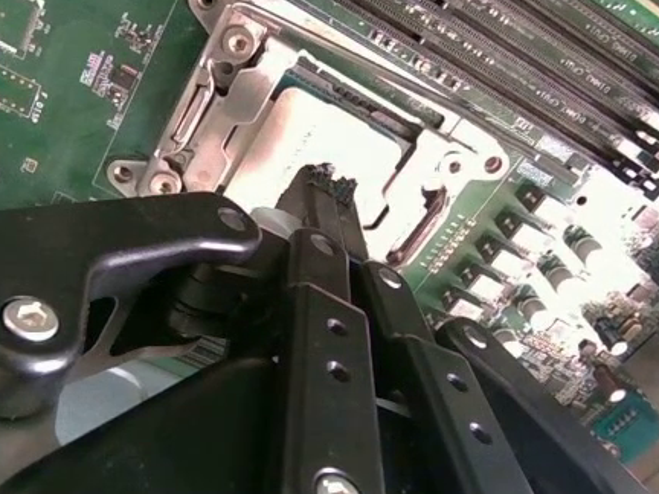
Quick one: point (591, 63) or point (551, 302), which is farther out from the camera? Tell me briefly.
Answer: Between point (591, 63) and point (551, 302), the one that lies farther from the camera is point (551, 302).
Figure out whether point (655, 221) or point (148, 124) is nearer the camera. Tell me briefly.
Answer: Of point (148, 124) and point (655, 221), the lower depth value goes to point (148, 124).
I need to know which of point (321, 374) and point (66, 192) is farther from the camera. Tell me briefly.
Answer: Between point (321, 374) and point (66, 192), the one lying at greater depth is point (66, 192).
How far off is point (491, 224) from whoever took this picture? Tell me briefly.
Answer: Measured from the camera, point (491, 224) is 7.6 inches away.
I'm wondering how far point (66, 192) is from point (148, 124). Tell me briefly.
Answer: Measured in 3D, the distance from point (148, 124) to point (66, 192) is 1.4 inches.
